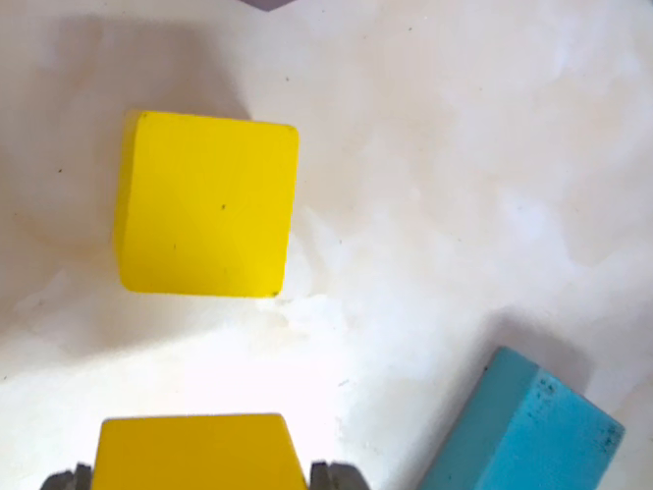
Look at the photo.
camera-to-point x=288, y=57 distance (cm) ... 14.7
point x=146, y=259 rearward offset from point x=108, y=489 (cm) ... 2.5
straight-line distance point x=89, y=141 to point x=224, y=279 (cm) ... 4.3
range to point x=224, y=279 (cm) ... 11.9
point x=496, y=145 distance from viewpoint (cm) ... 17.2
